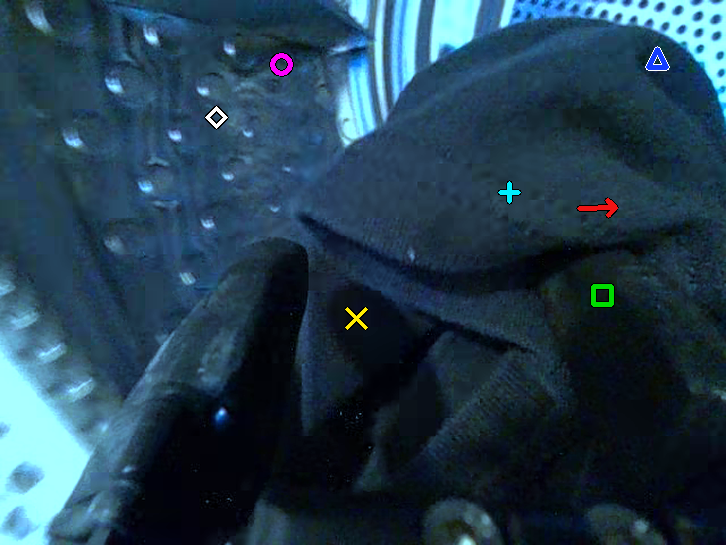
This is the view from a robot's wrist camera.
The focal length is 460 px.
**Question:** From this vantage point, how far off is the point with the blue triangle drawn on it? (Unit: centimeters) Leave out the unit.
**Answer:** 9.9

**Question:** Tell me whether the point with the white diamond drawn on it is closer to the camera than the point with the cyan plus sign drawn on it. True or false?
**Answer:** False.

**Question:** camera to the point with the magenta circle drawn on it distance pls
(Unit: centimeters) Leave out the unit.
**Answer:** 38.4

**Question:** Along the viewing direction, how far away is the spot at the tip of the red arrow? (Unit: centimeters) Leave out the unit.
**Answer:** 8.0

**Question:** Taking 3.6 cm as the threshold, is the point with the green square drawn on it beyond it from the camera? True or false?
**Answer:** True.

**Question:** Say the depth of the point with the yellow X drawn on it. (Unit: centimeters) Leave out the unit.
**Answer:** 11.1

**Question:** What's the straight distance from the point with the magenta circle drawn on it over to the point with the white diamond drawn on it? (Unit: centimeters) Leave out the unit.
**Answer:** 9.3

